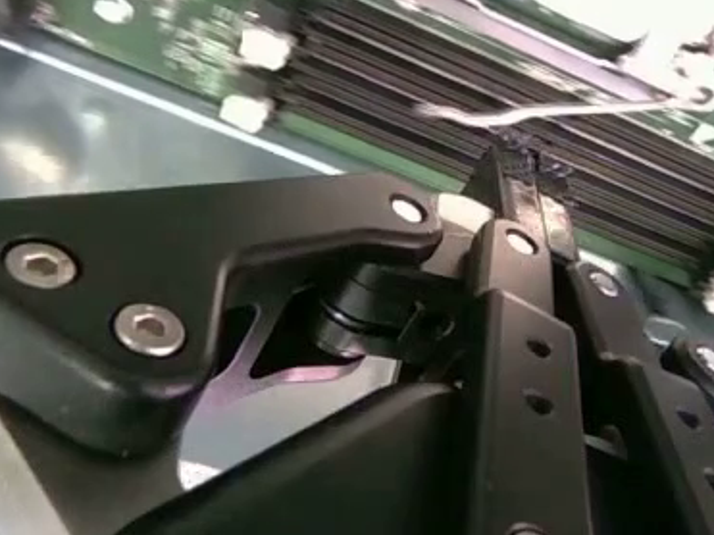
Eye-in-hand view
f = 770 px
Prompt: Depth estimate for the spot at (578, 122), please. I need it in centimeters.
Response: 19.8

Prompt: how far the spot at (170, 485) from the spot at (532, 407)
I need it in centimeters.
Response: 3.7

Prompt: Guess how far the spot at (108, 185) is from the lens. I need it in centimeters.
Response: 18.9

